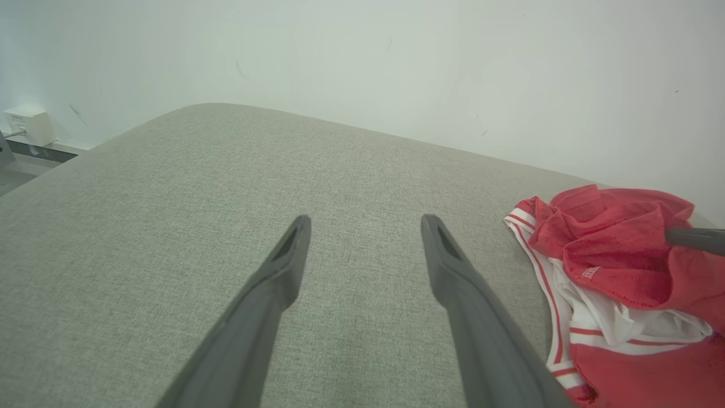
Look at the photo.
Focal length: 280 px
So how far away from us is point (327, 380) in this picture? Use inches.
6.4 in
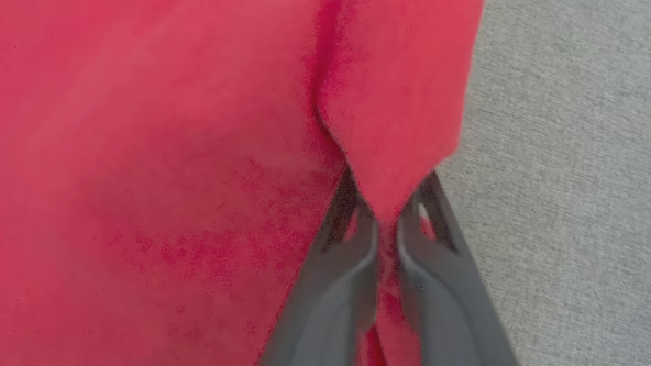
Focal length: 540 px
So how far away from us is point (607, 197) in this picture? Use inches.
9.0 in
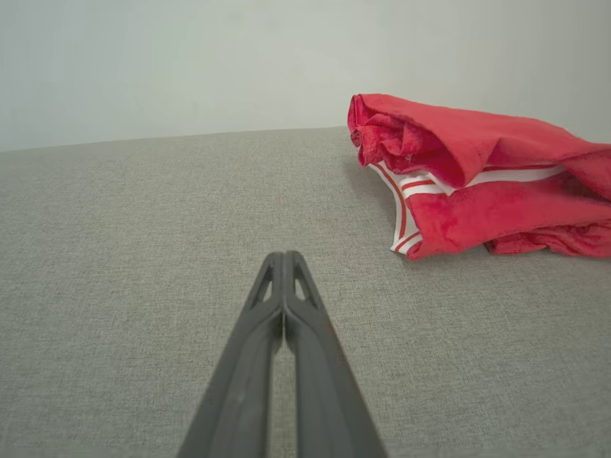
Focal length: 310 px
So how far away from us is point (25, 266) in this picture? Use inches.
8.6 in
